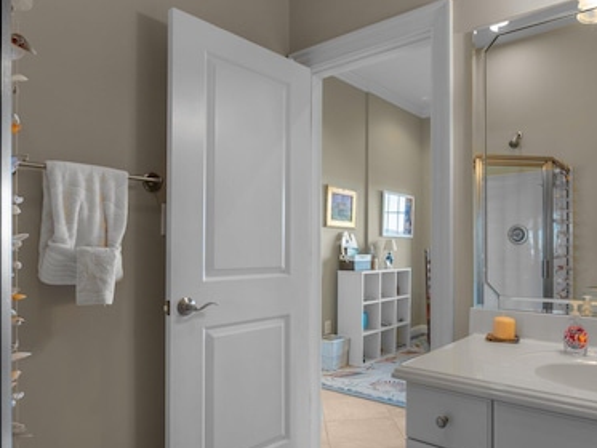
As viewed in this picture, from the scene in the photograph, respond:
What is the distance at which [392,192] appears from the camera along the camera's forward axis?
520 centimetres

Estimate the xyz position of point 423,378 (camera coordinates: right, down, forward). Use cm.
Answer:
(32, 40, 110)

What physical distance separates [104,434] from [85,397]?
167 millimetres

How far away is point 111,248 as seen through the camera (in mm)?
1648

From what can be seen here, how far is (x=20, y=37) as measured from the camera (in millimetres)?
1450

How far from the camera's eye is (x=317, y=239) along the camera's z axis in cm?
238

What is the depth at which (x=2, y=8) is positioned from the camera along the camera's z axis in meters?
1.16

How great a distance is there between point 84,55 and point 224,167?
23.6 inches

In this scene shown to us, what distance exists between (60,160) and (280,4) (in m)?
1.37

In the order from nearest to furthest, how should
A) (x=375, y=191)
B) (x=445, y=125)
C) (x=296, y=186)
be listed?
(x=445, y=125) < (x=296, y=186) < (x=375, y=191)

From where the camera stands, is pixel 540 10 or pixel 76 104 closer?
pixel 540 10

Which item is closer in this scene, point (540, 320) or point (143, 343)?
point (540, 320)

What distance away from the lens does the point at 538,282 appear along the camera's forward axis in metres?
1.46

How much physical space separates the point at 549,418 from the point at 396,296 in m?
3.99

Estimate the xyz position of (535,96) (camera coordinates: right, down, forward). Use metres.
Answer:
(0.84, -0.45, 1.52)

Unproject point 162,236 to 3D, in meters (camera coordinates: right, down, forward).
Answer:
(-0.53, 0.06, 1.98)

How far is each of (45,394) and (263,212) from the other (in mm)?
1028

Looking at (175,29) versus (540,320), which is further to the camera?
(175,29)

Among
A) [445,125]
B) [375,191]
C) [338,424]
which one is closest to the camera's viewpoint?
[445,125]

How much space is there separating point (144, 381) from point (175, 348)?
0.24 metres

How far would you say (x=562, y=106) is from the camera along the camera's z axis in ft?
4.76

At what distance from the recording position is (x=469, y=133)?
5.56 ft

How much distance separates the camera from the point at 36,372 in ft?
5.37
